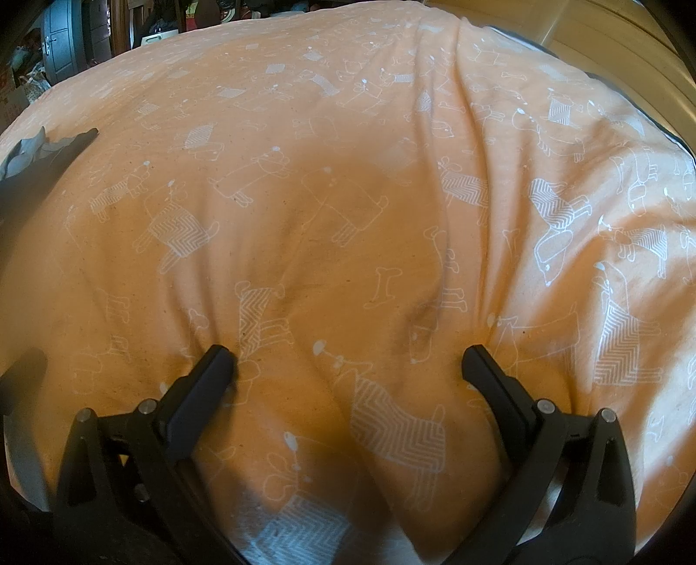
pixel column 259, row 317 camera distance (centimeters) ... 11.1
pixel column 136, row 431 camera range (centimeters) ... 4.8
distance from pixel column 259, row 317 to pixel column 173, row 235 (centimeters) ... 6.6
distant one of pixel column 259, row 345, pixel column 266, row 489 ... pixel column 259, row 345
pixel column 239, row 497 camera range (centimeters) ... 6.8
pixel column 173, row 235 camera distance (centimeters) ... 11.9
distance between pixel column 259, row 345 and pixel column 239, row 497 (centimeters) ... 6.3
